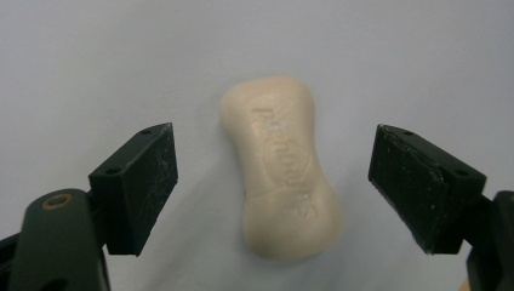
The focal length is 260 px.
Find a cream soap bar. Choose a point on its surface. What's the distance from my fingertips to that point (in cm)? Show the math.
Where the fingertips would meet: pixel (268, 134), depth ≈ 10.8 cm
Cream soap bar: pixel (279, 169), depth ≈ 12.2 cm
Ahead = object depth − fingertip depth = 12.2 − 10.8 = 1.4 cm
Right of the fingertips ≈ 0.6 cm
Down from the fingertips ≈ 1.6 cm
Total distance = √(ahead² + right² + down²) = √(1.4² + 0.6² + 1.6²) = 2.2 cm
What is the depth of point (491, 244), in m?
0.062
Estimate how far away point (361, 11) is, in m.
0.174
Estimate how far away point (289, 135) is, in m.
0.125
